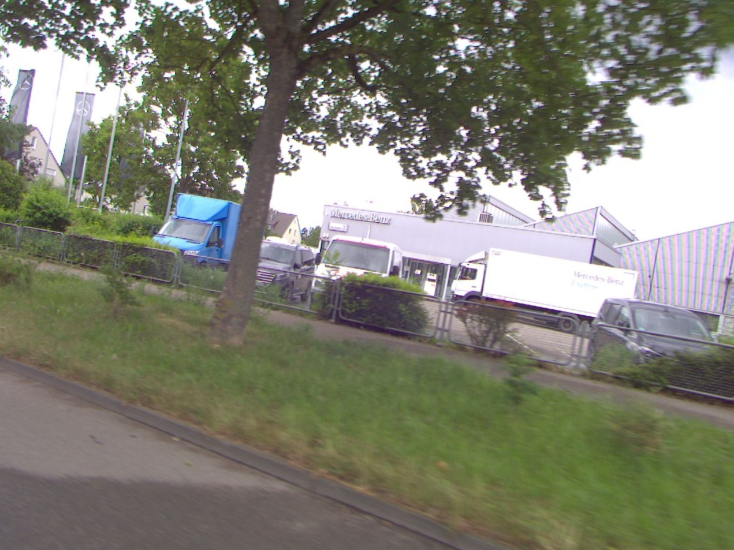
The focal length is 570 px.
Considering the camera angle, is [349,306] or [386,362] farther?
[349,306]

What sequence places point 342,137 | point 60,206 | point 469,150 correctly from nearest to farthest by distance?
1. point 469,150
2. point 342,137
3. point 60,206

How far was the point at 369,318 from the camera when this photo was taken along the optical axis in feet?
38.9

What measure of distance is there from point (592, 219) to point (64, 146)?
118ft

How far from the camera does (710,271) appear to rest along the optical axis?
39206 millimetres

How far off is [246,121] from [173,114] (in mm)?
23453

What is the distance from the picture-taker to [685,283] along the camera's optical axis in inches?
1574

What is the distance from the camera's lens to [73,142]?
2952 cm

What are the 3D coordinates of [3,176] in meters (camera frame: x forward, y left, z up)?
(21.07, 13.68, 3.55)

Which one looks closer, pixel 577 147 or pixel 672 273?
pixel 577 147

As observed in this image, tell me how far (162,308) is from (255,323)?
147 centimetres

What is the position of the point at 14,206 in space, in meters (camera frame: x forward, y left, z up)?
(21.34, 13.44, 2.50)

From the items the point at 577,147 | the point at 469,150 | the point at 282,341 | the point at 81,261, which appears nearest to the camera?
the point at 577,147

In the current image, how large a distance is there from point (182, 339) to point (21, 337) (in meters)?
1.74

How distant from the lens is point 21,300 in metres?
8.17

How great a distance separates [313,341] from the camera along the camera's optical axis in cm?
837

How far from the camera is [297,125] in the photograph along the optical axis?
9.75 m

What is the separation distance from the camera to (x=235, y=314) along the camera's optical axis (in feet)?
23.8

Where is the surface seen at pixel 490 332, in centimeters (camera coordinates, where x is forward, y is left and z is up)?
(1083, -233, -103)

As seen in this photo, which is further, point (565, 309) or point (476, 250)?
point (476, 250)

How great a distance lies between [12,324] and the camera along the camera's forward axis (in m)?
6.92

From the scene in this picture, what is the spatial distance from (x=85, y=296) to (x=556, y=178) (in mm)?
7458

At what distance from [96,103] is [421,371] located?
2904cm
